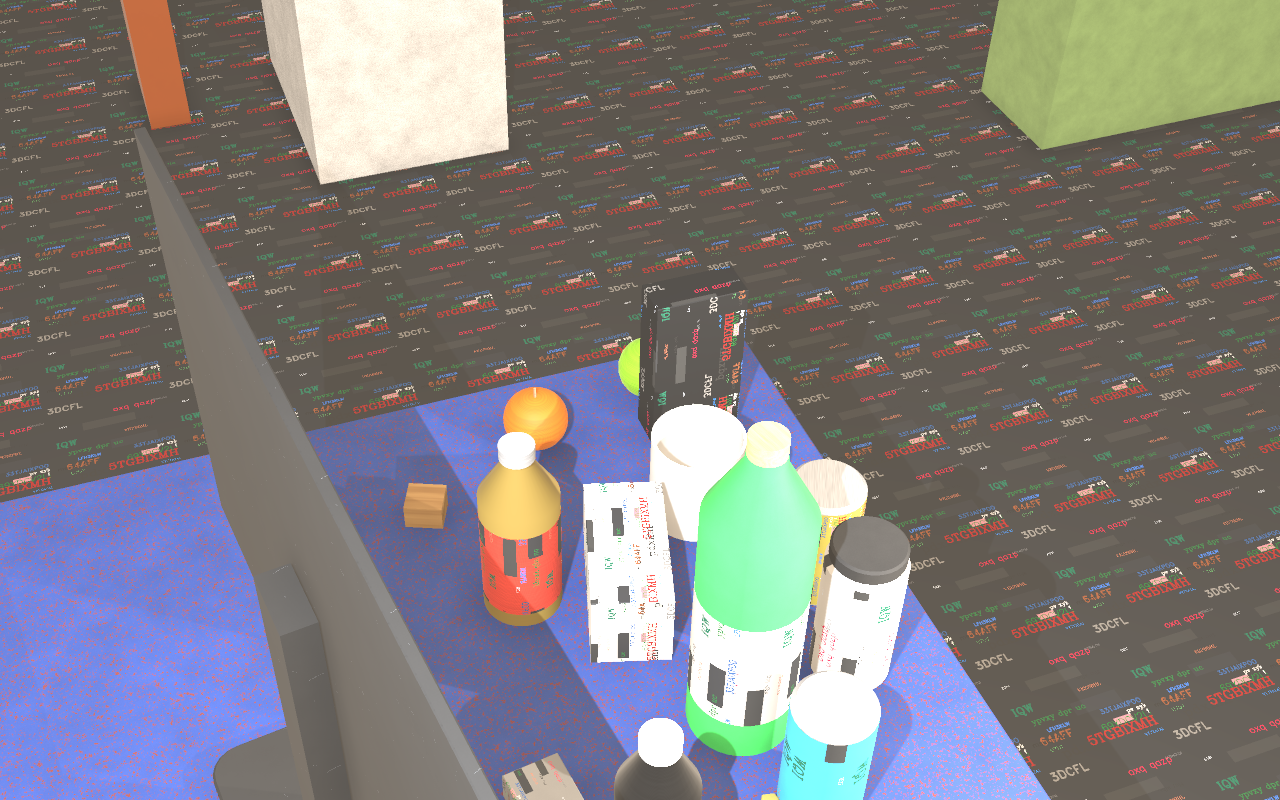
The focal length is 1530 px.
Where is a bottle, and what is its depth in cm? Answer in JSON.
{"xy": [520, 535], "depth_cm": 123.4}
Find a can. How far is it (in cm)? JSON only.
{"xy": [828, 738], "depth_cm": 108.8}
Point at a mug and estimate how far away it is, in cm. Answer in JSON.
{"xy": [693, 448], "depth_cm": 142.3}
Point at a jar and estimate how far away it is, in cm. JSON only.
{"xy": [860, 599], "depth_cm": 118.1}
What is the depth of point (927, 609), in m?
2.55
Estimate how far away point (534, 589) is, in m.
1.28
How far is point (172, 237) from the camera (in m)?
1.04
